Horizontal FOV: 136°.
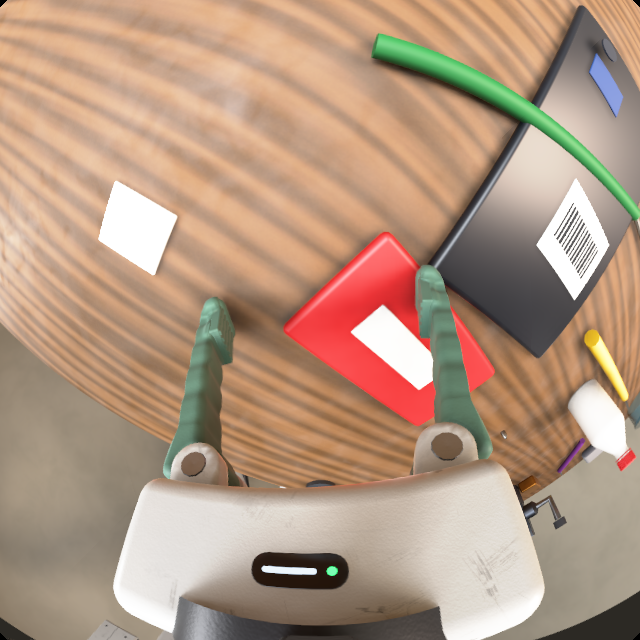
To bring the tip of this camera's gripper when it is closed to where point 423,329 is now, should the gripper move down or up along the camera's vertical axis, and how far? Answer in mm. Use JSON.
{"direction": "down", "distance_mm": 18}

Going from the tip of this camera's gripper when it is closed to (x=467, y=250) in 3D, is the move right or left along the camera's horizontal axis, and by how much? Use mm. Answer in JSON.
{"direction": "right", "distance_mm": 97}

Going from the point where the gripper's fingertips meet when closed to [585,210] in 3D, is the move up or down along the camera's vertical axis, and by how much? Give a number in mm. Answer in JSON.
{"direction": "up", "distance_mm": 76}

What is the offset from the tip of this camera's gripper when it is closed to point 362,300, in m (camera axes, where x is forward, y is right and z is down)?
(-0.002, 0.027, 0.000)

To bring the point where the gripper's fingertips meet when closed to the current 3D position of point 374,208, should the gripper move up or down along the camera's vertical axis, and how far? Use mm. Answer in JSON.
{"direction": "up", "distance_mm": 55}

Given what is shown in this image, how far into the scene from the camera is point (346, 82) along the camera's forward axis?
0.365 ft

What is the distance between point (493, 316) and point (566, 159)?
141mm

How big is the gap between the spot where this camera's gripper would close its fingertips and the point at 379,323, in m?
0.04

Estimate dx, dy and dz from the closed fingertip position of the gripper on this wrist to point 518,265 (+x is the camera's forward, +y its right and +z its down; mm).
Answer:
(-17, 147, -28)

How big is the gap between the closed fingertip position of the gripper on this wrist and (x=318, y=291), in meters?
0.007

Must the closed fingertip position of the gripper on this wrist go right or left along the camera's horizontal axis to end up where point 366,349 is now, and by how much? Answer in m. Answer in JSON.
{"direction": "right", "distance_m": 0.034}

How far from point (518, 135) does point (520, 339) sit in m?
0.17

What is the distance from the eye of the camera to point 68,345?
0.21m

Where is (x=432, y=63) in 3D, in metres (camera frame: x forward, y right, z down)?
(0.090, 0.062, -0.141)

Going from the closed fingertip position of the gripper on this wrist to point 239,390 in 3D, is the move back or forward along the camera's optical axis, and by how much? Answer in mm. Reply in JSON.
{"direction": "forward", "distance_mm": 57}

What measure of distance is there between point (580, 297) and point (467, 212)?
16.6cm

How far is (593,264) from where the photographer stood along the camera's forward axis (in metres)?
0.15

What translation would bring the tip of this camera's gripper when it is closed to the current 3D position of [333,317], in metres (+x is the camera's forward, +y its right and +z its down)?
(0.005, 0.009, 0.011)

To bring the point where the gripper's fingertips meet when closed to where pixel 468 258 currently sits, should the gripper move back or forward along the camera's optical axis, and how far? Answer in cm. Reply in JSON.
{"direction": "back", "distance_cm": 1.8}

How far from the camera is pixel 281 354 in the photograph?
21.1 cm
